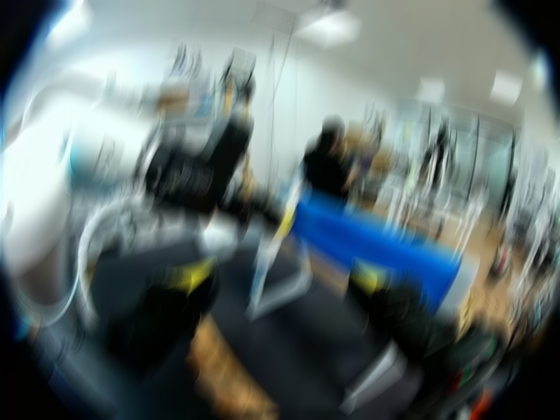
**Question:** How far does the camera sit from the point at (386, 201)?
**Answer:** Around 2.871 m.

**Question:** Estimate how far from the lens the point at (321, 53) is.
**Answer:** The point at (321, 53) sits about 2.287 m away.

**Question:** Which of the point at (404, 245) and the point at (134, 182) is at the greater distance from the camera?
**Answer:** I'd go with the point at (404, 245).

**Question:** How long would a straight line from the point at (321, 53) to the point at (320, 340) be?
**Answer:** Around 3.499 m, point to point.

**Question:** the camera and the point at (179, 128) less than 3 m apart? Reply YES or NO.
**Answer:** YES.

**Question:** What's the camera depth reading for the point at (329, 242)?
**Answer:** Estimated at 0.218 m.

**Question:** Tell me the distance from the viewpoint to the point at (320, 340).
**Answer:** The camera is 0.283 m from the point at (320, 340).

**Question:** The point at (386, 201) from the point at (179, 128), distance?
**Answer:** roughly 3.284 m

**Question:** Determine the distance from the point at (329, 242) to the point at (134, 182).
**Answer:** It's about 0.217 m.

